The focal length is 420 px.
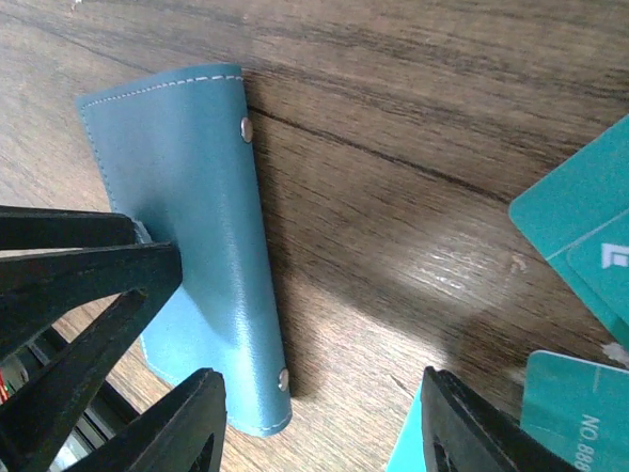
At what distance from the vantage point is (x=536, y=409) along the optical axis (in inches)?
3.40

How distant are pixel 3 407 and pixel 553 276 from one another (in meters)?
0.13

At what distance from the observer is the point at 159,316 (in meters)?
0.15

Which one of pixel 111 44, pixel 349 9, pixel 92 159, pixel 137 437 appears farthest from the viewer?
pixel 92 159

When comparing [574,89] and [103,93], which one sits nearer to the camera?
[574,89]

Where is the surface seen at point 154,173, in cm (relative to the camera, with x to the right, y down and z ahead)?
(-4.5, -1.8, 11.8)

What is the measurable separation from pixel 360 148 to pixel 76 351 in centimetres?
9.1

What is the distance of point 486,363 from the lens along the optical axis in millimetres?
92

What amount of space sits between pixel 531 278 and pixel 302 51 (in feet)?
0.23

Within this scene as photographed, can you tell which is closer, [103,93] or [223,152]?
[223,152]

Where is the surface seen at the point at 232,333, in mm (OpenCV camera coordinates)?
(-23, 28, 119)

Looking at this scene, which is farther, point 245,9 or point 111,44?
point 111,44

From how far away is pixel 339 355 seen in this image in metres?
0.12

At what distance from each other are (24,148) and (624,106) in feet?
0.82

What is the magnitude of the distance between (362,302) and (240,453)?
0.341 feet

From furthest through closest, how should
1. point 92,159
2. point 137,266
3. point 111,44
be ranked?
point 92,159 → point 111,44 → point 137,266

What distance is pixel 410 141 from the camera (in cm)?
8.8

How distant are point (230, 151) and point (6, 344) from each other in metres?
0.06

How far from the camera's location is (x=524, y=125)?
0.07 meters

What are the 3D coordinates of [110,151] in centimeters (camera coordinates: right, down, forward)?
(-6.4, -2.7, 13.1)

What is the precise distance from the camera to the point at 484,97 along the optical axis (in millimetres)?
77

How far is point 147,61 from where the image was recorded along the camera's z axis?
0.13m

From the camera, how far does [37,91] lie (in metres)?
0.18
